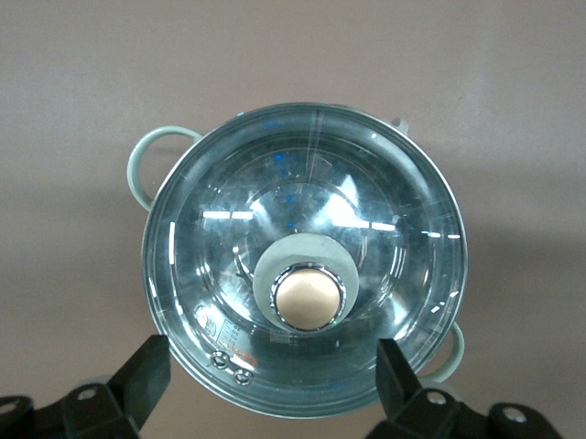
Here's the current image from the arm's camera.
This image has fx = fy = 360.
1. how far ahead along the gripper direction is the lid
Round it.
The approach depth from the fingertips to the lid is about 7 cm.
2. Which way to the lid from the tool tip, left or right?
The lateral correction needed for the lid is to the right.
